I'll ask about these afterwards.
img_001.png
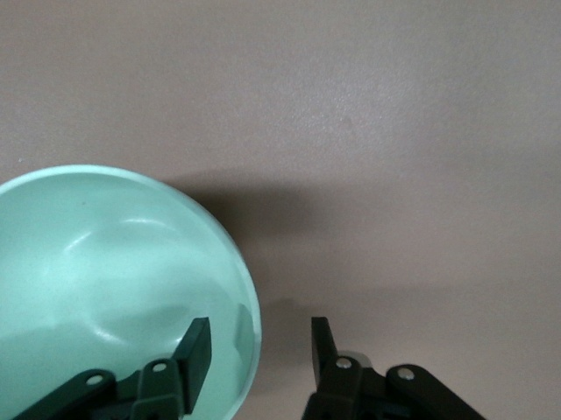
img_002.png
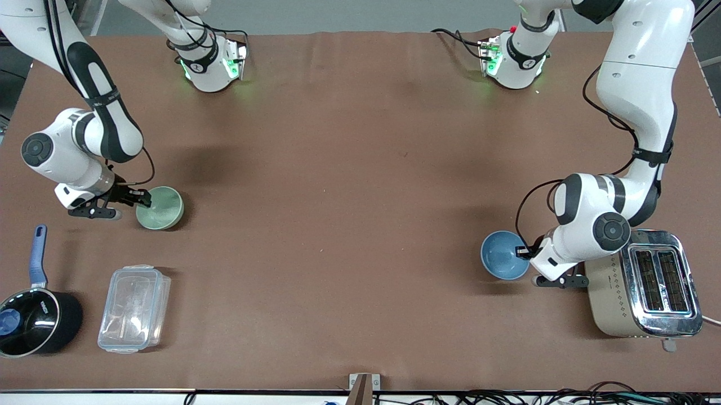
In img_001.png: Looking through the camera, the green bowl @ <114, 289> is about 7.1in away.
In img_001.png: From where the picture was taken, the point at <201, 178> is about 6.9in away.
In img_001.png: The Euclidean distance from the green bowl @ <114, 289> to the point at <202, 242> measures 2.2in.
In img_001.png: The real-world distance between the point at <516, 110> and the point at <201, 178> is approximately 6.4in.
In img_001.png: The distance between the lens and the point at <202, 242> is 6.8in.
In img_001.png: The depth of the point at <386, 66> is 6.5in.
